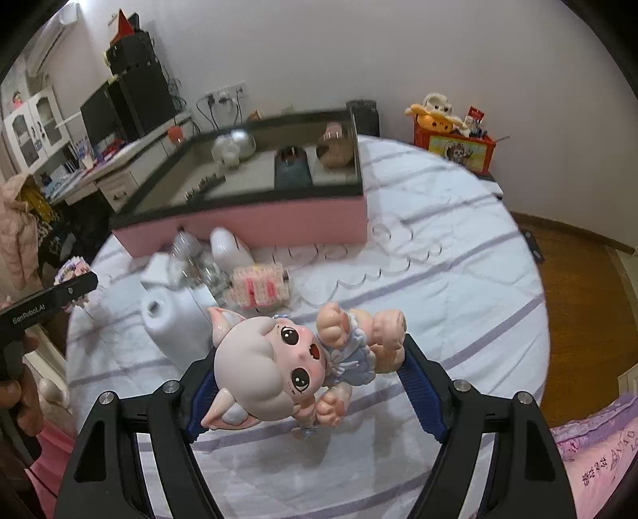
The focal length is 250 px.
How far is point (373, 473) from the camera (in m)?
0.10
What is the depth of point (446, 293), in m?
0.16
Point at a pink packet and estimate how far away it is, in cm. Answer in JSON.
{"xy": [259, 288], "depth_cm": 15.8}
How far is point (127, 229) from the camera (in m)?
0.21
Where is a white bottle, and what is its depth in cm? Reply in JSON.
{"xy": [172, 319], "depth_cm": 12.8}
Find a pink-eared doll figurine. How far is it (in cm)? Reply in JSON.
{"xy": [295, 367], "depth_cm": 7.8}
